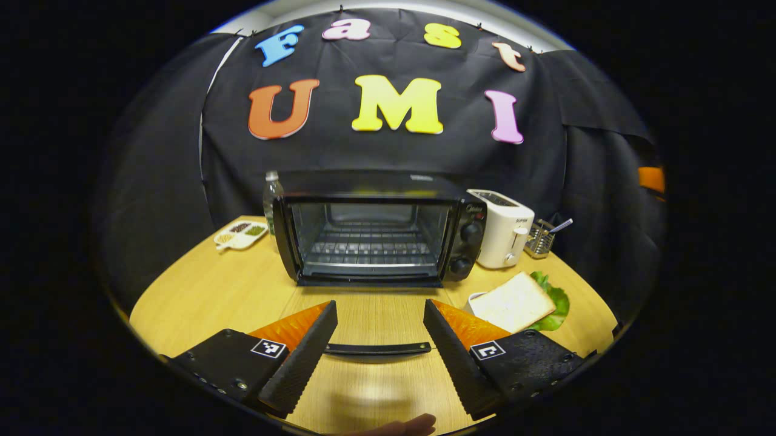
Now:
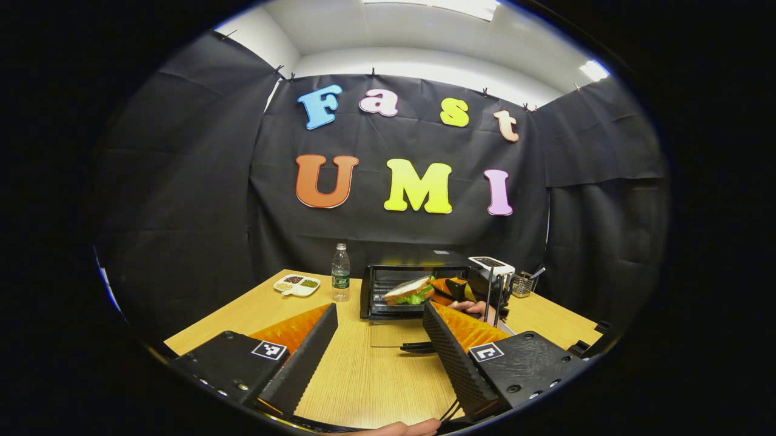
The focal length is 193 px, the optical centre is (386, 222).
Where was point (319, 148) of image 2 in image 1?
[275, 79]
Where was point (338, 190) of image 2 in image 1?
[295, 115]
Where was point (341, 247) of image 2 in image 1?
[272, 178]
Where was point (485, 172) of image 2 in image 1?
[486, 92]
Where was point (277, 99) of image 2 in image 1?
[236, 52]
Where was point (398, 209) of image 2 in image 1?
[371, 129]
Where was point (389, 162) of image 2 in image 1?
[358, 79]
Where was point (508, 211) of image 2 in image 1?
[517, 138]
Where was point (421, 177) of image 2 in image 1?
[400, 92]
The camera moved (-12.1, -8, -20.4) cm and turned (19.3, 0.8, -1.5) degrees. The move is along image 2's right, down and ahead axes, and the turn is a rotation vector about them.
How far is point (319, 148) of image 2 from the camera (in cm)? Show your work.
Match in image 1: (275, 79)
Lens distortion: too large to triangulate
Estimated depth: about 88.1 cm
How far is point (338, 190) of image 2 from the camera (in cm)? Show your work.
Match in image 1: (295, 115)
Lens distortion: too large to triangulate
Estimated depth: about 90.2 cm
